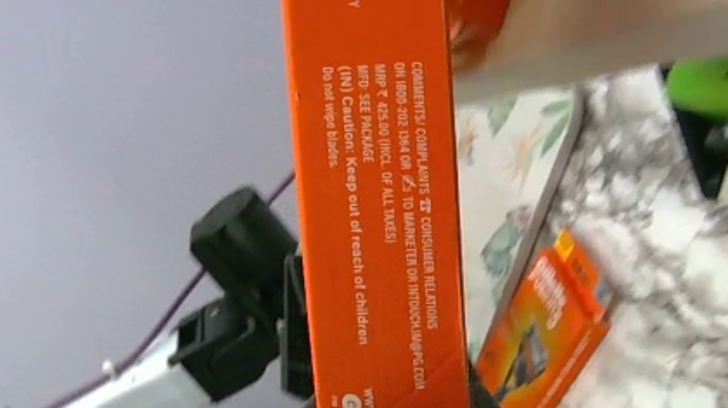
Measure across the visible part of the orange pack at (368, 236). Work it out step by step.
Real size ≈ 2.4 cm
Endpoints: (303, 241), (458, 231)
Size in the image = √((458 - 303)² + (241 - 231)²) = 155 px
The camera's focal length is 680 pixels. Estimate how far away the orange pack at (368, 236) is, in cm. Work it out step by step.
Distance = focal length · real size / size in the image = 680 · 2.4 / 155 = 10.5 cm
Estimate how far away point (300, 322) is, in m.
0.46
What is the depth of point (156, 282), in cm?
86.2
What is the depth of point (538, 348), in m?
0.56
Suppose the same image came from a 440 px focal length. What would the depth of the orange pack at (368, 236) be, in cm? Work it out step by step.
Distance = focal length · real size / size in the image = 440 · 2.4 / 155 = 6.8 cm
